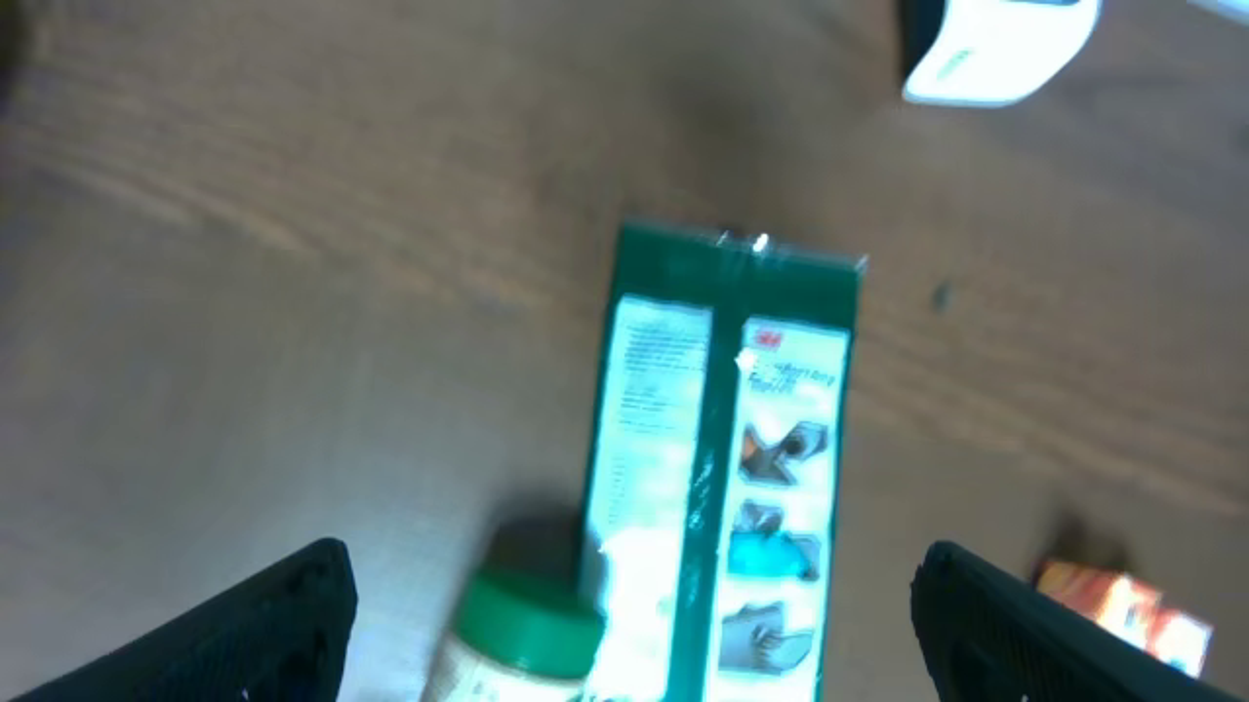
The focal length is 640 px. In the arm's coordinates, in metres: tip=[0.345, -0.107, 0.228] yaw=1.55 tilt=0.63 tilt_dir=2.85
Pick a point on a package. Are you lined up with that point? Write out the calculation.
Package: pixel (723, 449)
Going straight down, the gripper lands at: (536, 481)
Gap right in the image: about 0.096 m
Gap up in the image: about 0.017 m
Image right, in the arm's axes = (cos(yaw), sin(yaw)) = (cos(1.55), sin(1.55)) = (0.021, 1.000)
Image up, in the arm's axes = (-sin(yaw), cos(yaw)) = (-1.000, 0.021)
Move = gap right * image right + gap up * image up = 0.096 * (0.021, 1.000) + 0.017 * (-1.000, 0.021) = (-0.015, 0.096) m
Target = tip + move = (0.345, -0.107) + (-0.015, 0.096) = (0.330, -0.011) m
Length of the move = sqrt((-0.015)^2 + 0.096^2) = 0.097 m
Lined up (within 0.02 m)? 0.097 >= 0.02, so no
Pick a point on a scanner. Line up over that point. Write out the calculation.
Scanner: pixel (996, 45)
Going straight down, the gripper lands at: (536, 481)
Gap right in the image: about 0.238 m
Gap up in the image: about 0.238 m
Image right, in the arm's axes = (cos(yaw), sin(yaw)) = (cos(1.55), sin(1.55)) = (0.021, 1.000)
Image up, in the arm's axes = (-sin(yaw), cos(yaw)) = (-1.000, 0.021)
Move = gap right * image right + gap up * image up = 0.238 * (0.021, 1.000) + 0.238 * (-1.000, 0.021) = (-0.233, 0.243) m
Target = tip + move = (0.345, -0.107) + (-0.233, 0.243) = (0.112, 0.136) m
Length of the move = sqrt((-0.233)^2 + 0.243^2) = 0.337 m
Lined up before the move (within 0.02 m)? 0.337 >= 0.02, so no
